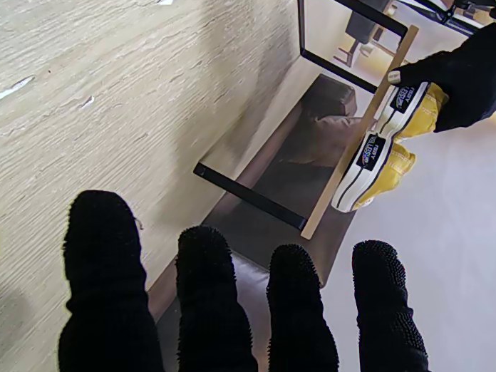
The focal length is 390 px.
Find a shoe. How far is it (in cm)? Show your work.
Pixel: (410, 108)
Edge pixels: (357, 208), (425, 82)
Apparent size = √((425 - 357)² + (208 - 82)²) = 143 px
Actual size ≈ 16.1 cm
Distance = focal length × actual size / apparent size = 390 × 16.1 / 143 = 43.9 cm
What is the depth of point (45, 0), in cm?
18.9
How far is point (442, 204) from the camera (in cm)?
75.4
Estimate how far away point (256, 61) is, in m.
0.51
